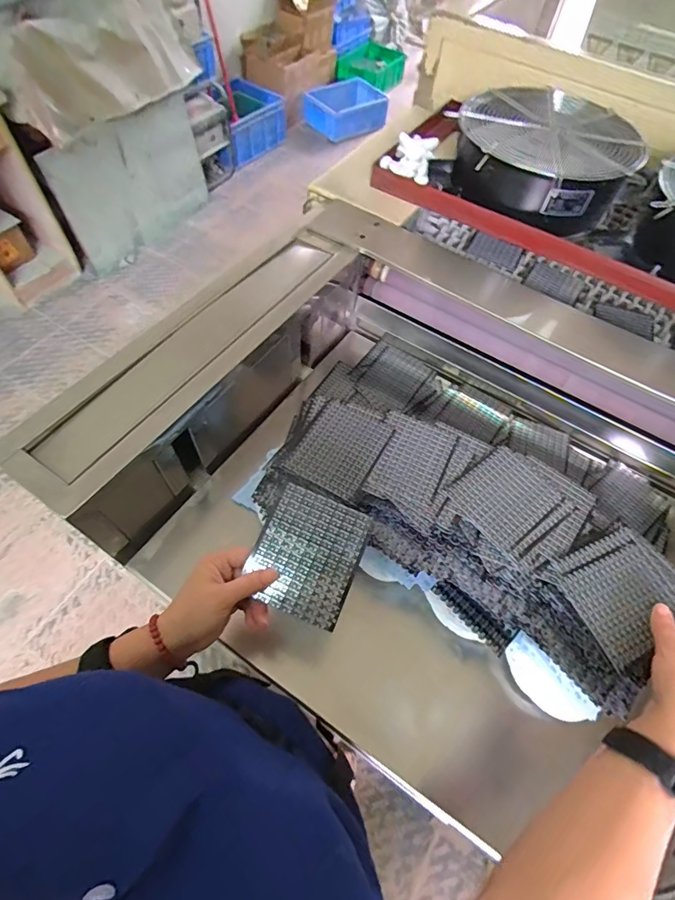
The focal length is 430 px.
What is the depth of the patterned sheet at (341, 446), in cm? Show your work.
Endpoints: (354, 404), (309, 486)
Physical span ≈ 12.3 cm
Apparent span = √((354 - 309)² + (486 - 404)²) = 94 px
Depth = focal length · physical span / apparent span = 430 · 12.3 / 94 = 56.3 cm
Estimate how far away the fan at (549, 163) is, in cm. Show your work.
Endpoints: (453, 163), (646, 161)
Physical span ≈ 35.3 cm
Apparent span = √((646 - 453)² + (163 - 161)²) = 193 px
Depth = focal length · physical span / apparent span = 430 · 35.3 / 193 = 78.6 cm
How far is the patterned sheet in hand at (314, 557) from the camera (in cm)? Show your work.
Endpoints: (332, 499), (282, 612)
Physical span ≈ 12.5 cm
Apparent span = √((332 - 282)² + (612 - 499)²) = 124 px
Depth = focal length · physical span / apparent span = 430 · 12.5 / 124 = 43.3 cm
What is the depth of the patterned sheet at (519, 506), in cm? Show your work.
Endpoints: (474, 467), (562, 553)
Physical span ≈ 15.3 cm
Apparent span = √((562 - 474)² + (553 - 467)²) = 123 px
Depth = focal length · physical span / apparent span = 430 · 15.3 / 123 = 53.5 cm
